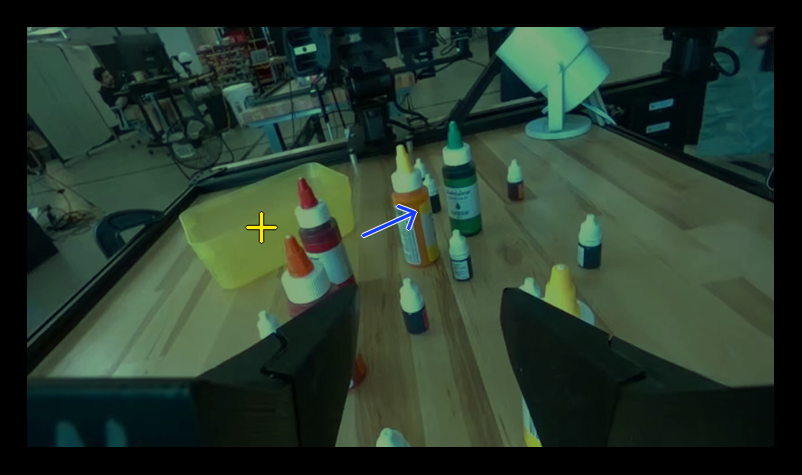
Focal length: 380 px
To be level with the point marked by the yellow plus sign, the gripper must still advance 29 centimetres.
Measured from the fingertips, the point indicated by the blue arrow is 25 centimetres away.
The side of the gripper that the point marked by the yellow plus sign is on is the left.
